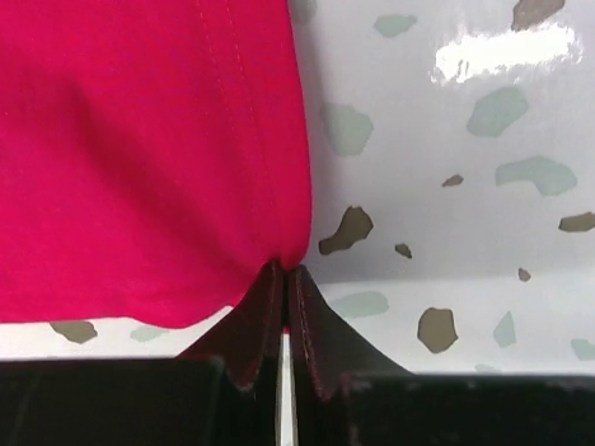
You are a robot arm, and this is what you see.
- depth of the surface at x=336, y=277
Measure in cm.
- 15.1 cm.
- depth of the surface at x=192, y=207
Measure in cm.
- 13.7 cm.
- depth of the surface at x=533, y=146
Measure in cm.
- 12.0 cm.
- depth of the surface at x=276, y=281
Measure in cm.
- 12.6 cm.
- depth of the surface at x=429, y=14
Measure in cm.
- 10.5 cm.
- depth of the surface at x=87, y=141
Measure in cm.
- 12.9 cm.
